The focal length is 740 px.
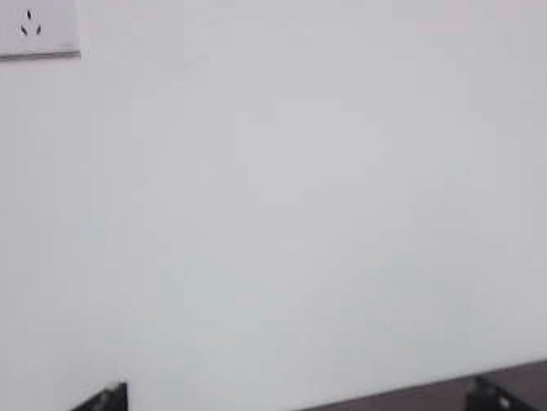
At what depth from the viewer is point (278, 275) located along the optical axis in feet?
2.90

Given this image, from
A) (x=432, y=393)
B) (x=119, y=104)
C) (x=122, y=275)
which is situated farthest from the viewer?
(x=432, y=393)

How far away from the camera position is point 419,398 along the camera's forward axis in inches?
37.68

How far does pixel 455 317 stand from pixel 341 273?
0.599ft

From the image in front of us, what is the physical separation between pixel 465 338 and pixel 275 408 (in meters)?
0.28

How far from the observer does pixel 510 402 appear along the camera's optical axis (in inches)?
4.57

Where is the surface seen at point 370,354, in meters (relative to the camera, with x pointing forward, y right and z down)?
(0.952, 0.128, 0.196)

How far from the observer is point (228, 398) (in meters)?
0.91

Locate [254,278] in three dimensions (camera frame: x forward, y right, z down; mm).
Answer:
(876, -23, 87)

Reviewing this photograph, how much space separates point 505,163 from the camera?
0.92 metres

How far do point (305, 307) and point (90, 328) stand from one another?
0.846 feet

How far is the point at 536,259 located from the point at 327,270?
0.976 feet

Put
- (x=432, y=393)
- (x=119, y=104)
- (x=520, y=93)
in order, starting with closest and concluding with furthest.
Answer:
(x=119, y=104) → (x=520, y=93) → (x=432, y=393)

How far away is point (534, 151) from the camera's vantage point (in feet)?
3.05

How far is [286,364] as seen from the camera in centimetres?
92.1

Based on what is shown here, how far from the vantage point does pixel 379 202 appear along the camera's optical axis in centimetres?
89.2

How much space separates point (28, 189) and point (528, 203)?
0.61 meters

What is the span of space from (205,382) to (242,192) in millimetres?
243

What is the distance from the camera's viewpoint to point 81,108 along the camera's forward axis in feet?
2.54

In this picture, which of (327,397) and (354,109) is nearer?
(354,109)

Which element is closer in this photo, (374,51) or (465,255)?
(374,51)

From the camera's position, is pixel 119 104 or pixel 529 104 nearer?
pixel 119 104

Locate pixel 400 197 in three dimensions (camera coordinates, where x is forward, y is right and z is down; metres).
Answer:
(0.897, 0.155, -0.010)
